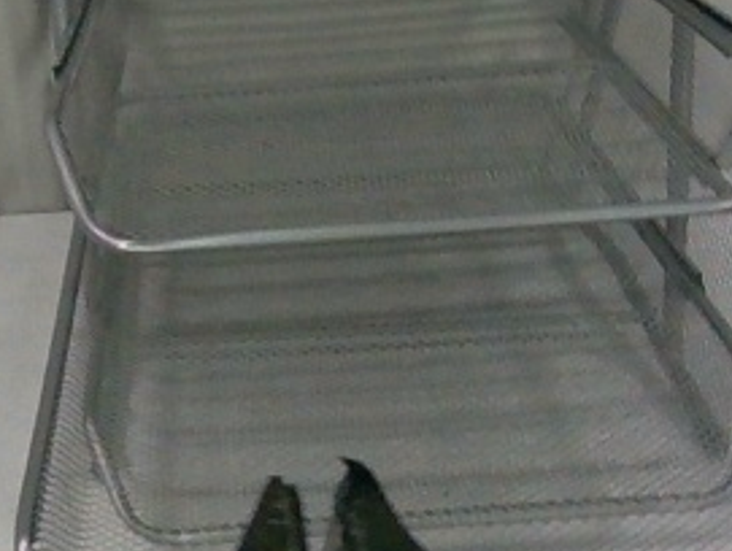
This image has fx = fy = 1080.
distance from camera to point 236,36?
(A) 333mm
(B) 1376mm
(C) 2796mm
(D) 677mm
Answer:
D
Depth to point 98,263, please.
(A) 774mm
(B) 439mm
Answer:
B
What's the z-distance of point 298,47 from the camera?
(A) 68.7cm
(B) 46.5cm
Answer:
A
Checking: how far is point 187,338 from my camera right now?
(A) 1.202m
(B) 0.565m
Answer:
B
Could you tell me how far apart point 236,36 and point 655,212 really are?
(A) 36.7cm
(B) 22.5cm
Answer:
A
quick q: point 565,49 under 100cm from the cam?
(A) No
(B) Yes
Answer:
B
